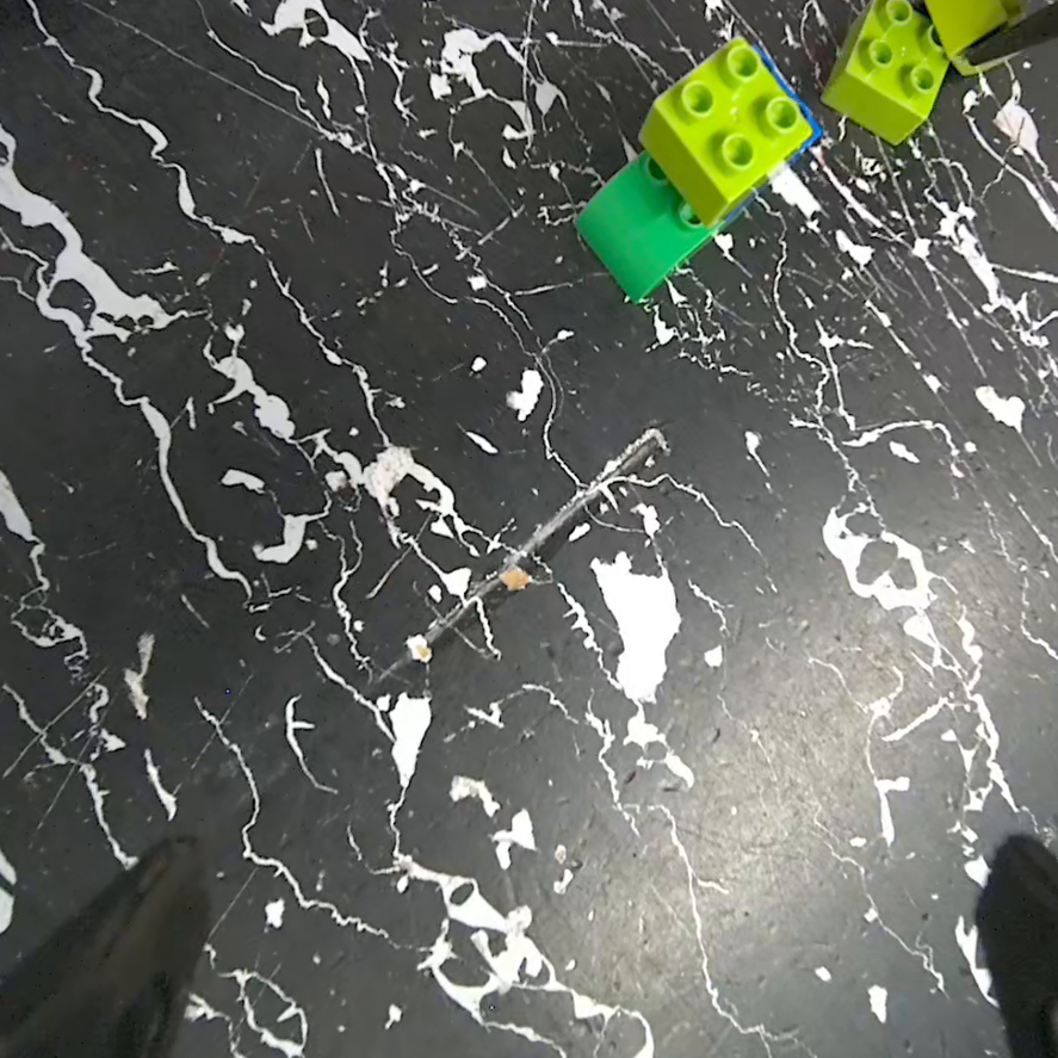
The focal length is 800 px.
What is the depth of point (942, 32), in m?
0.262
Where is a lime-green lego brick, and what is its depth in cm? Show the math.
Location: (885, 81)
Endpoints: (847, 41), (937, 94)
Size in the image = √((937 - 847)² + (94 - 41)²) = 104 px
Actual size ≈ 3.4 cm
Distance = focal length · actual size / size in the image = 800 · 3.4 / 104 = 26.2 cm
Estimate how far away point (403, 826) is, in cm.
22.8
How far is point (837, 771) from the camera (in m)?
0.252
